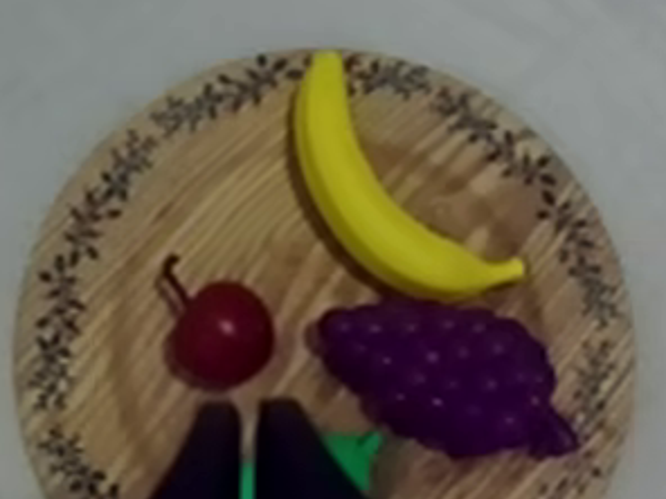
how big is the grapes @ (446, 372) lengthwise
Answer in centimetres. A rough figure will do. Write numbers in words.
Answer:
twelve centimetres
